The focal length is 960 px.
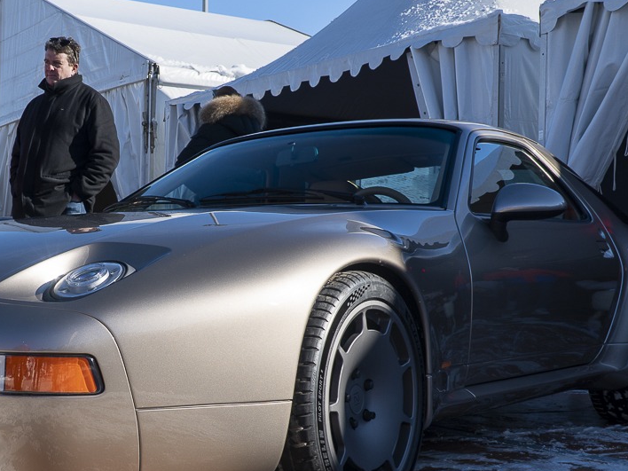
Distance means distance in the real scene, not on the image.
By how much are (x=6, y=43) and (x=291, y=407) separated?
12406 millimetres

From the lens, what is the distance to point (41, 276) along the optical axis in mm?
2077

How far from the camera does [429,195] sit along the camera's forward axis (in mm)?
3036

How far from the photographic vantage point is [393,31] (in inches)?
304

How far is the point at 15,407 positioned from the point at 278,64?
7.07 meters

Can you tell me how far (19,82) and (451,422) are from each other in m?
10.5

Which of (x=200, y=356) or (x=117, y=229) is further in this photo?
(x=117, y=229)

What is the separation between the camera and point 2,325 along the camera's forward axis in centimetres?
190

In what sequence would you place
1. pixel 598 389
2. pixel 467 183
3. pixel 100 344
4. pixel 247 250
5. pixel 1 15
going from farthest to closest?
pixel 1 15, pixel 598 389, pixel 467 183, pixel 247 250, pixel 100 344

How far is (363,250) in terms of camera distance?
246 cm

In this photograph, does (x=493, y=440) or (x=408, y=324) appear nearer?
(x=408, y=324)

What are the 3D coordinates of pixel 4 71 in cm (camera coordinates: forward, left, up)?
(1344, 442, 236)

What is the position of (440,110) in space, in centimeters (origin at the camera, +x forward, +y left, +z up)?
(685, -87, 87)

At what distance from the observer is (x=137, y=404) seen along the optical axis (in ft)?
6.37

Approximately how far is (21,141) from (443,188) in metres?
2.40

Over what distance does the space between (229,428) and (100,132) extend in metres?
2.64

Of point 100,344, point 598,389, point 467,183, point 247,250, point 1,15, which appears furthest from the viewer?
point 1,15

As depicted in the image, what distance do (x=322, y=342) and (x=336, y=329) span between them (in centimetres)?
8

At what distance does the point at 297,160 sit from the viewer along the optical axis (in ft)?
10.7

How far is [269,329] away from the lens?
7.03 ft

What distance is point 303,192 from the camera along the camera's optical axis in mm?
3020

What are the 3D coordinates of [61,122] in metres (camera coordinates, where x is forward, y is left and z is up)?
(4.43, 1.18, 0.53)
